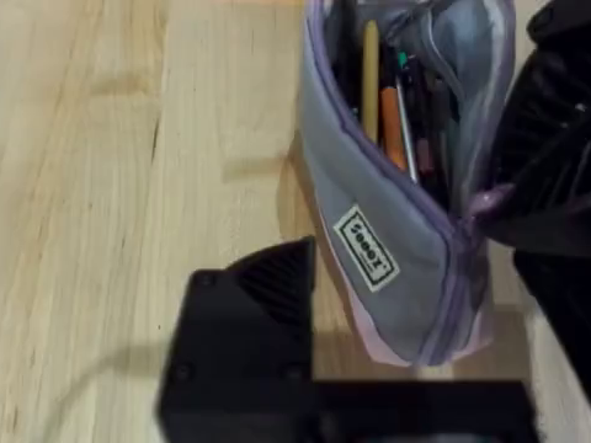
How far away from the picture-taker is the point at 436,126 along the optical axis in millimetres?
273

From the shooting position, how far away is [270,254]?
0.587ft

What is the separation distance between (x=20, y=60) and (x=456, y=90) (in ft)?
0.95

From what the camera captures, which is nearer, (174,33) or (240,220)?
(240,220)

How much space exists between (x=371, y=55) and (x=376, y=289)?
5.82 inches

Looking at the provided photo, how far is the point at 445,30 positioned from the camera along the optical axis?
0.864ft

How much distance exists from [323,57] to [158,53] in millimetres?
161

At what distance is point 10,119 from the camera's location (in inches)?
11.88

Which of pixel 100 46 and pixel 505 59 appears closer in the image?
pixel 505 59

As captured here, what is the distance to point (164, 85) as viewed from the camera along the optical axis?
31.3cm

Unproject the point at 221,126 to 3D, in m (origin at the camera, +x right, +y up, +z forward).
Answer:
(-0.049, 0.064, 0.303)

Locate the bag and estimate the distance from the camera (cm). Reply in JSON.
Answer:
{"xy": [387, 246], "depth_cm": 21.4}

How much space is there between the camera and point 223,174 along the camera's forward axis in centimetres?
29.1

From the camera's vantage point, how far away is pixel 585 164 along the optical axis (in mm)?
120

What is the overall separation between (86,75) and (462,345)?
0.29 m

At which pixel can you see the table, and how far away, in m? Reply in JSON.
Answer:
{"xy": [60, 185], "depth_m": 0.286}

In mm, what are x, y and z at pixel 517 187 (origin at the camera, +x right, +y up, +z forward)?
(70, 11, 139)

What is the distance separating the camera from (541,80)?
14.6 centimetres

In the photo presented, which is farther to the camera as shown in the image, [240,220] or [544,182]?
[240,220]
